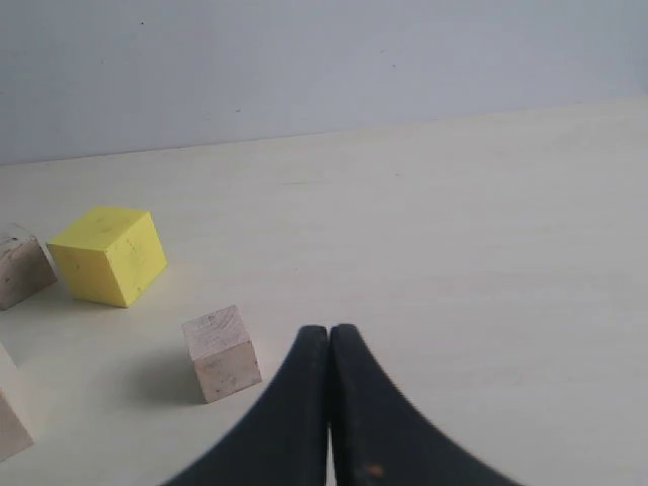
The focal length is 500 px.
[request] Splitting the image down the middle and listing items per half, on which half's list, right or left, does the yellow cube at (108, 257) not appear?
[reply] right
[request] If y coordinates were measured upward from the bottom edge of the photo, which of the yellow cube at (108, 257) or the smallest cube at (221, 349) would have the smaller y?
[reply] the smallest cube
[request] Which side of the frame, left or right, would you cut away to lose the yellow cube at (108, 257) while keeping the smallest cube at (221, 349)?
[reply] left
[request] If the smallest cube at (221, 349) is dragged toward the large pale wooden cube at (16, 439), which side of the smallest cube at (221, 349) leads, right or left?
[reply] left
